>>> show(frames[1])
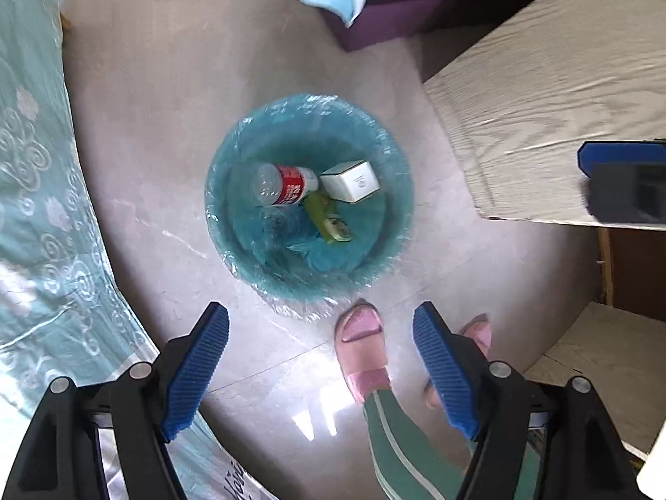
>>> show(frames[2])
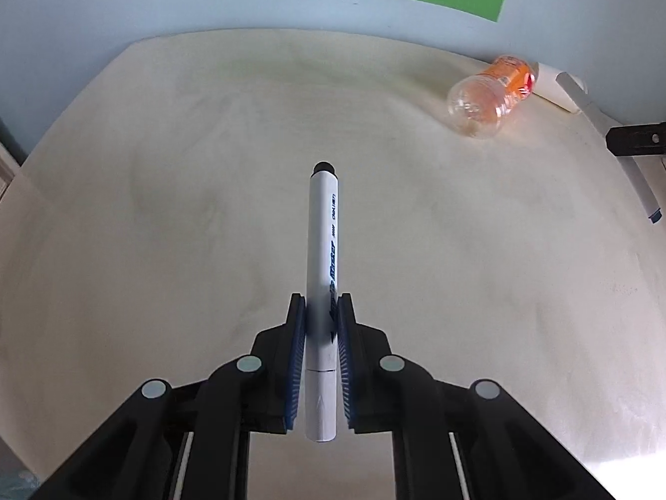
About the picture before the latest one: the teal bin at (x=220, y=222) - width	24.2cm
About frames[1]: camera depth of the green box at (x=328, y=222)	45.8cm
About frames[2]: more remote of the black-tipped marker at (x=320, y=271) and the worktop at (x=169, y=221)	the worktop
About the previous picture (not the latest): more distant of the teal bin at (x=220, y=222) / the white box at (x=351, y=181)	the white box
